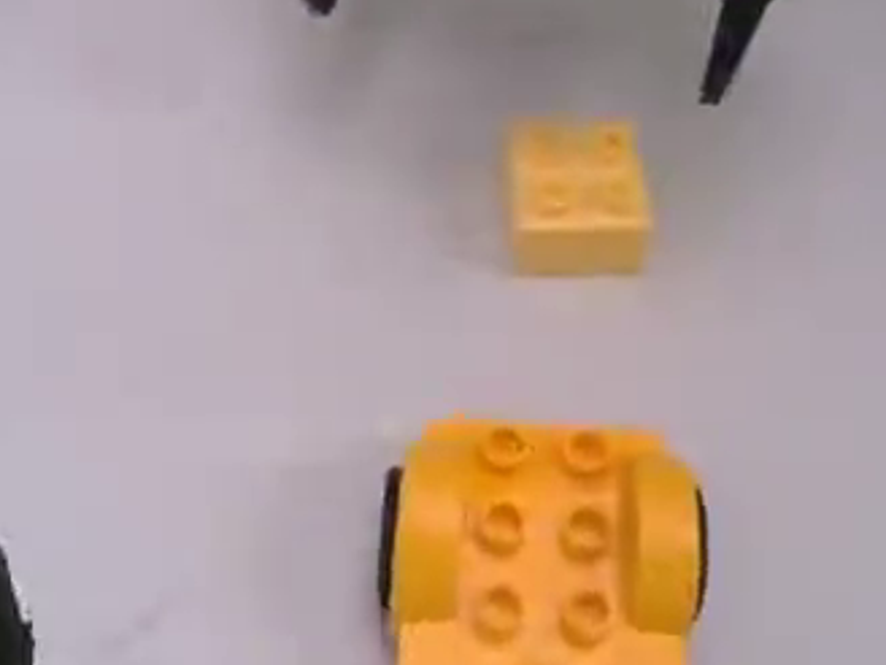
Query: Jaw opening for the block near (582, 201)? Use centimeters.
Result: 3.6 centimeters
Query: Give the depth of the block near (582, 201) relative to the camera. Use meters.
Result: 0.256 meters
